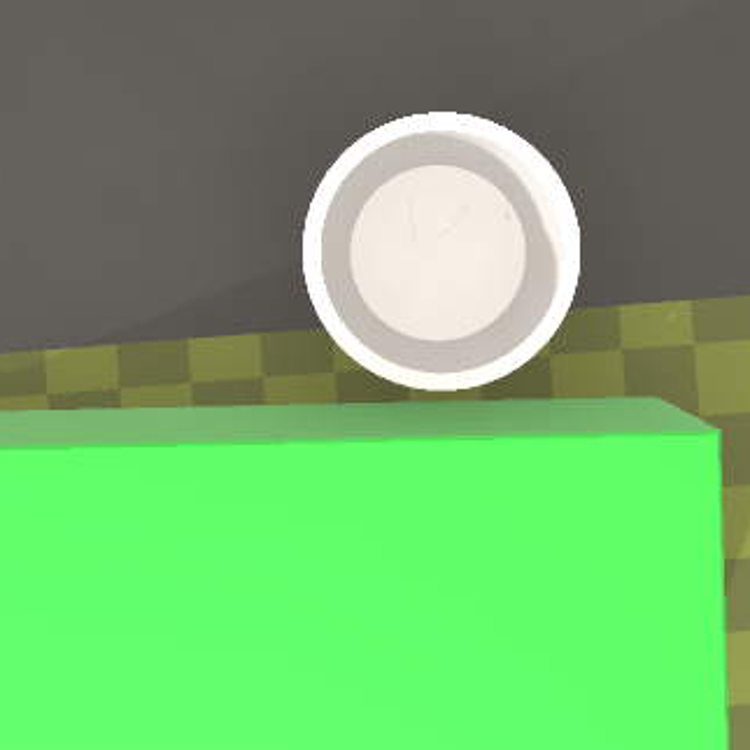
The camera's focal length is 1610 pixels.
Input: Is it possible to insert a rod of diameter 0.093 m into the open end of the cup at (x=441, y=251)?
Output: no
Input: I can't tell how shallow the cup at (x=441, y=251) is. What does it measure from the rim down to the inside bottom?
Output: around 0.043 m
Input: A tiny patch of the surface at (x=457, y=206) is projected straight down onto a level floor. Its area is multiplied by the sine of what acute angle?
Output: around 90 deg
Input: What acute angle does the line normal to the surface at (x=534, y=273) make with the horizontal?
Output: around 11 deg
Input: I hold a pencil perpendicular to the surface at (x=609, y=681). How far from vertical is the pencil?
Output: around 0 deg
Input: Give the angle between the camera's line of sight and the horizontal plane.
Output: around 86 deg
